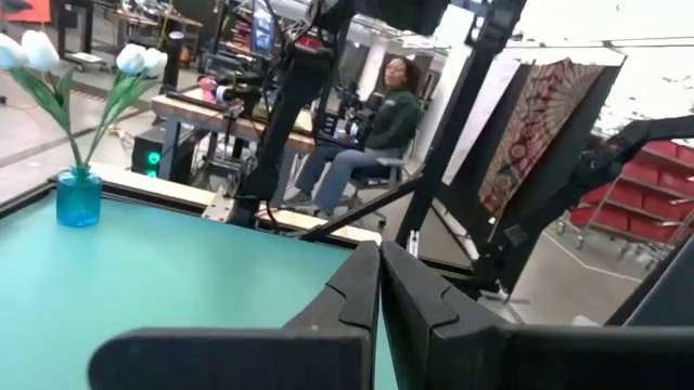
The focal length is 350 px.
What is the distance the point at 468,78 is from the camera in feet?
2.195

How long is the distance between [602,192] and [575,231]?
0.615 m

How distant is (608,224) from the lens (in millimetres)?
4270

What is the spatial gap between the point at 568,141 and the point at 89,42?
6105 millimetres

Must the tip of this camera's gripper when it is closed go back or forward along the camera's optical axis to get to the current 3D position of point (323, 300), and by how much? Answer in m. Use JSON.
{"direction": "back", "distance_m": 0.042}

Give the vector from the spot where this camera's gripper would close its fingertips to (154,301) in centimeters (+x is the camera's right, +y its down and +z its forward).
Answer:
(-29.5, 13.3, 40.1)

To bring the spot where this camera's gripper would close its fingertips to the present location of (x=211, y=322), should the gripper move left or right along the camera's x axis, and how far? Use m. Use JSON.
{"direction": "left", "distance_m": 0.210}

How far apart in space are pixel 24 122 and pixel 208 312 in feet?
11.768

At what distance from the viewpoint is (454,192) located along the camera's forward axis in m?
3.662

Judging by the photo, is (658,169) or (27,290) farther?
(658,169)

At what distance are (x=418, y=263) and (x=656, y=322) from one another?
57.54 inches

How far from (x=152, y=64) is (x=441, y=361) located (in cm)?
64.7

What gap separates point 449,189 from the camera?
378.6cm

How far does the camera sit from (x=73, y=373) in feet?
1.266

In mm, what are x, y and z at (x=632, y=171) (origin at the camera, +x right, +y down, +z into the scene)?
(3240, -299, 3968)

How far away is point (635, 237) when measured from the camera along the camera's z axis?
4.307m

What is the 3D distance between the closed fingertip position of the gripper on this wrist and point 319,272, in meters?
0.608

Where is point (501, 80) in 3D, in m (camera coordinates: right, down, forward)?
(1.464, -1.127, 3.357)

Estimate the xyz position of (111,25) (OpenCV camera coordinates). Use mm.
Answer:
(-3354, -2431, 4890)

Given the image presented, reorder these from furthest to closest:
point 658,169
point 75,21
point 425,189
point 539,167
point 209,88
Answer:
point 75,21, point 658,169, point 539,167, point 209,88, point 425,189

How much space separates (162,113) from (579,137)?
246.4 cm

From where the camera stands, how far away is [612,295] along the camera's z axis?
331.5 centimetres

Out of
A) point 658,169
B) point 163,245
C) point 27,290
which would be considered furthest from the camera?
point 658,169

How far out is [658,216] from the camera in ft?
13.716

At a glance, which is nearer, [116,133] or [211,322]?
[211,322]

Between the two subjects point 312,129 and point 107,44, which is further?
point 107,44

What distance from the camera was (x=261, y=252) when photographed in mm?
704
